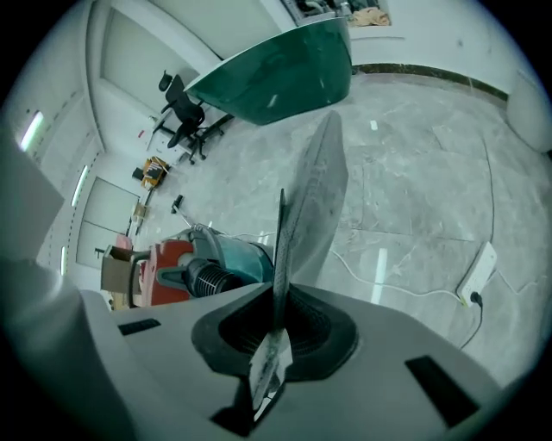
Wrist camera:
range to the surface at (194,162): 165 centimetres
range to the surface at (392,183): 39 centimetres
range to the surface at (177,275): 16 centimetres
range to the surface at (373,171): 44 centimetres
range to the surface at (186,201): 129 centimetres
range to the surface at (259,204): 69 centimetres
